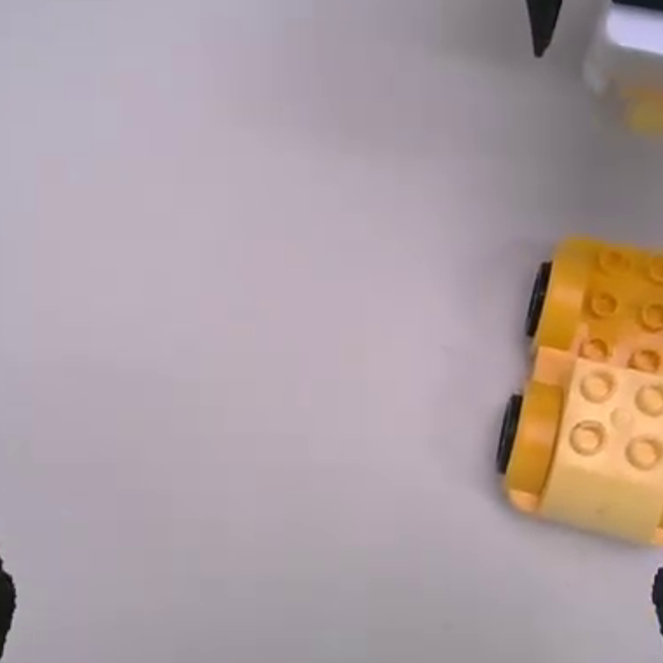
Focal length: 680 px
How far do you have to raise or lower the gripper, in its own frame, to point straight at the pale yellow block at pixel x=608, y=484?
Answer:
down 5.4 cm
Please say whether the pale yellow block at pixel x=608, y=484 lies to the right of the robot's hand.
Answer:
yes
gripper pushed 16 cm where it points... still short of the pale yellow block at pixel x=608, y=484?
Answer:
no
